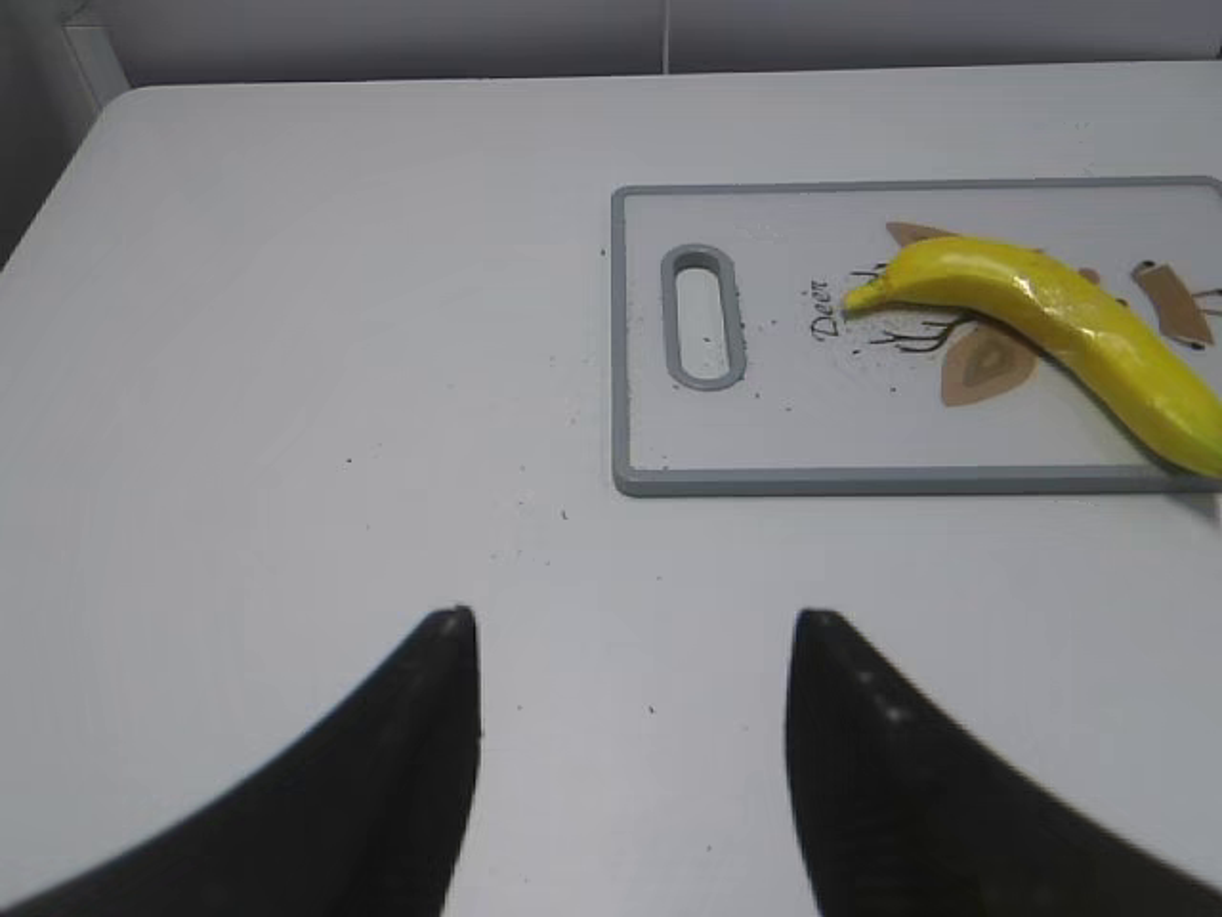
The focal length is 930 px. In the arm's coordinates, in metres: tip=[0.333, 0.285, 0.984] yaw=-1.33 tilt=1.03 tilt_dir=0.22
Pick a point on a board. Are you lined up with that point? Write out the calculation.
Board: pixel (764, 423)
Going straight down, the gripper lands: below the image
Error right in the image: about 0.073 m
Error up in the image: about 0.231 m
Image right, in the arm's axes = (cos(yaw), sin(yaw)) = (cos(-1.33), sin(-1.33)) = (0.238, -0.971)
Image up, in the arm's axes = (-sin(yaw), cos(yaw)) = (0.971, 0.238)
Move = error right * image right + error up * image up = 0.073 * (0.238, -0.971) + 0.231 * (0.971, 0.238) = (0.242, -0.016) m
Goal = tip + move = (0.333, 0.285) + (0.242, -0.016) = (0.575, 0.269) m
Distance to move = sqrt(0.242^2 + (-0.016)^2) = 0.243 m
Lined up (within 0.02 m)? 0.243 >= 0.02, so no
